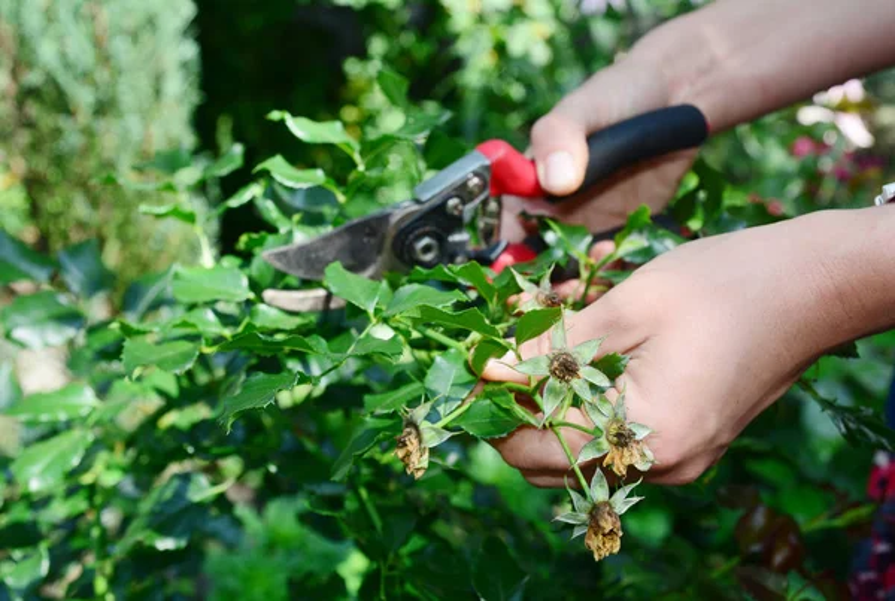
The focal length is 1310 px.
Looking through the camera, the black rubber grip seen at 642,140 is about 59.8 centimeters away.
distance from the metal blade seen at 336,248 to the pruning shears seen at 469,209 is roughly 6.3 centimeters
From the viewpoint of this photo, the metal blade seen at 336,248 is 54.2 centimeters away.
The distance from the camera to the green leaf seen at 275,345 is 45.6 centimeters.
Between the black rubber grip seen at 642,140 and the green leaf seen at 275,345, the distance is 22.4 centimeters.
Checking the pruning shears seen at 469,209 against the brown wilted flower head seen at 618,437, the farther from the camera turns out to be the pruning shears.
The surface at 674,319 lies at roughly 47.4 centimeters from the camera.
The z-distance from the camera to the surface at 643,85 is 62.9 centimeters.
